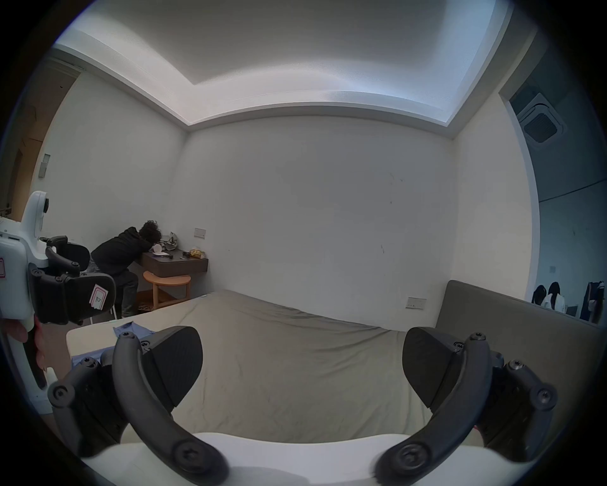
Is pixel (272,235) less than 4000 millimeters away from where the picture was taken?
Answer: yep
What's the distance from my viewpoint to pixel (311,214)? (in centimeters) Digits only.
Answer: 147.7
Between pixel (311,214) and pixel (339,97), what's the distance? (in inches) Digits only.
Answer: 49.1
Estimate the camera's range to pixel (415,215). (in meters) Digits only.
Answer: 1.288
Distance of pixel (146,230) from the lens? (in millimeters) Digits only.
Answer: 1289
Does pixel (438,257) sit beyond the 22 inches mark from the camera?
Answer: yep
